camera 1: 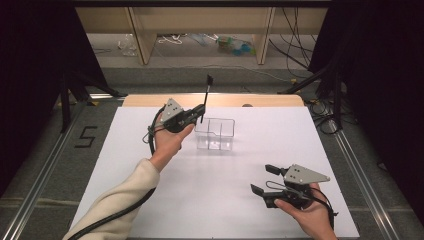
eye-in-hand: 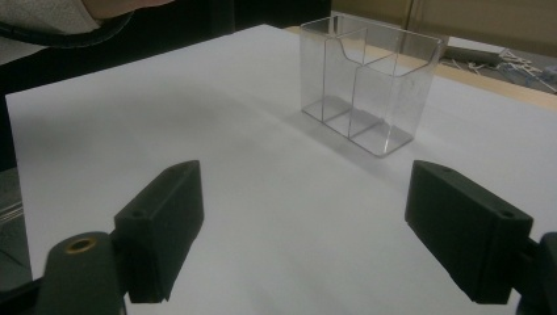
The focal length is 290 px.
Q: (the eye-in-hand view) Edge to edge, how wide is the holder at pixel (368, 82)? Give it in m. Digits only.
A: 0.138
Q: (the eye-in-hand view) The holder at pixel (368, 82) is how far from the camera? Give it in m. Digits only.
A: 0.250
